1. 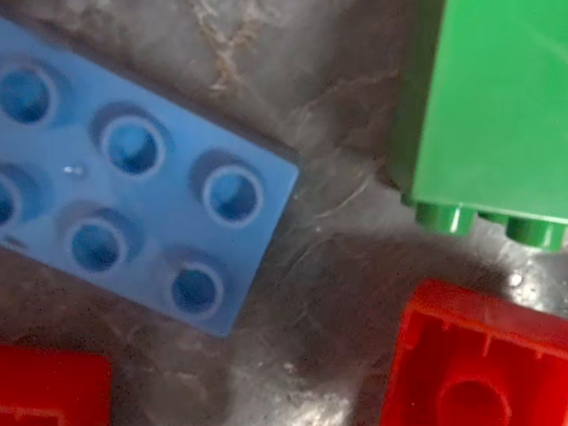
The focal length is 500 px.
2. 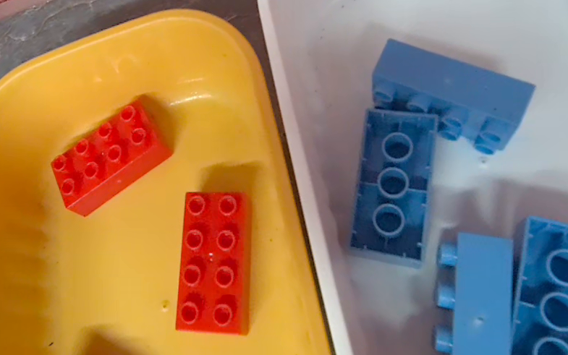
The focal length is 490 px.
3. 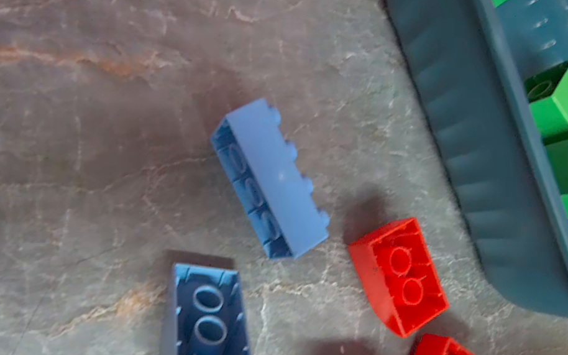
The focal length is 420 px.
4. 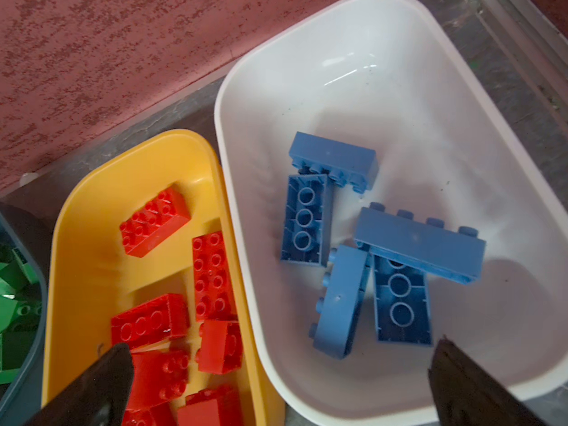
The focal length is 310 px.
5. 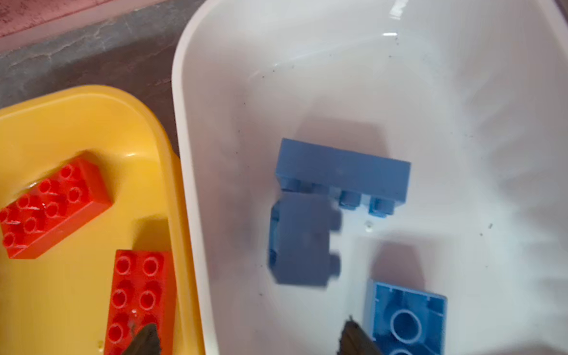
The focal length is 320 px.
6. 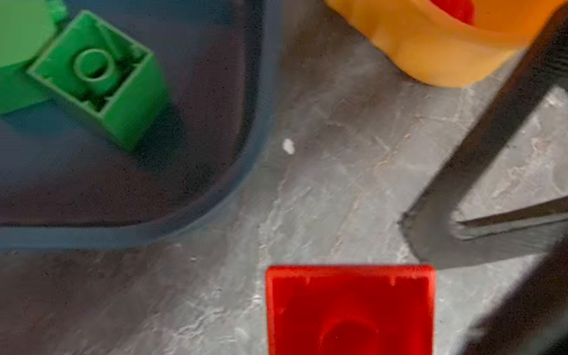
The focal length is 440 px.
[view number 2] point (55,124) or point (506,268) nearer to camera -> point (506,268)
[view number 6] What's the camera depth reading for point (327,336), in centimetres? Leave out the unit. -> 8.4
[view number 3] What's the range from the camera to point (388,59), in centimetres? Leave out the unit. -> 25.8
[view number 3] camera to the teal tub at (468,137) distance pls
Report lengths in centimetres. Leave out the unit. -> 22.7
